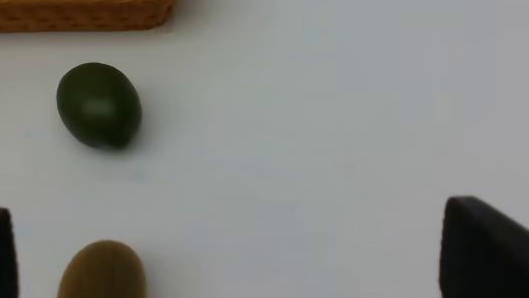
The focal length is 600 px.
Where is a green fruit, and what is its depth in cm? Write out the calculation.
Position in the image: (99, 101)
Edge pixels: (99, 63), (99, 147)
Apparent span = 147 - 63 = 84 px
Real span ~ 6.3 cm
Depth = focal length * real span / apparent span = 600 * 6.3 / 84 = 45.0 cm
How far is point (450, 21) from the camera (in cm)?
54.8
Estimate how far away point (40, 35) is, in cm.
56.2
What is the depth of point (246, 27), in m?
0.556
